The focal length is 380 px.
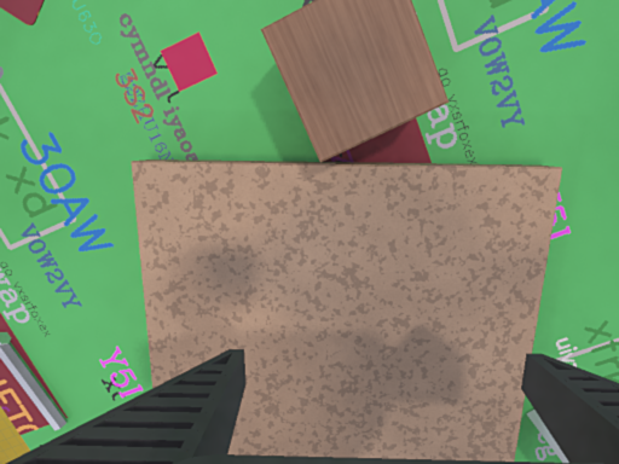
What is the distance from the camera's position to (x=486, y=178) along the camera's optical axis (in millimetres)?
161

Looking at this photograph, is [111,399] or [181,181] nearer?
[181,181]

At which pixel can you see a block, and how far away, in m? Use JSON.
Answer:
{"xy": [354, 69], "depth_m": 0.127}

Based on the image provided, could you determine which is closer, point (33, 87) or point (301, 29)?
point (301, 29)

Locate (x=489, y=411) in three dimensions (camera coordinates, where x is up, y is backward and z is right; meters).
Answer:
(-0.089, -0.187, 0.089)

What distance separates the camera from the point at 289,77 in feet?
0.422

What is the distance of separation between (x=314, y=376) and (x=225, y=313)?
0.178ft

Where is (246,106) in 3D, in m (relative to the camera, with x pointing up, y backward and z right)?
(0.059, -0.178, -0.030)

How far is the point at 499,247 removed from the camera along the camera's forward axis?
168mm

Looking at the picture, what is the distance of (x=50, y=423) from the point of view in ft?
0.708

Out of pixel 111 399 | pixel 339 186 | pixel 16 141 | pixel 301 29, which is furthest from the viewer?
pixel 111 399

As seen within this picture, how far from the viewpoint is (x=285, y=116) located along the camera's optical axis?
0.178 meters

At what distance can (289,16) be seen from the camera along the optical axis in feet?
0.408

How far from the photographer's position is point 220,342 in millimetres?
184

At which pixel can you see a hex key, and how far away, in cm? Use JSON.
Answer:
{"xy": [30, 383], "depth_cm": 21.2}

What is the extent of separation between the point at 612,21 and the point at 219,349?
23.3 cm

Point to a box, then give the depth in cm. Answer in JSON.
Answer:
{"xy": [351, 297], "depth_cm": 17.6}

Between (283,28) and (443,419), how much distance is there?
19.0 centimetres

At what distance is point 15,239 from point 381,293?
0.192 meters

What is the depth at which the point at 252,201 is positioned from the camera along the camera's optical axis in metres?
0.168
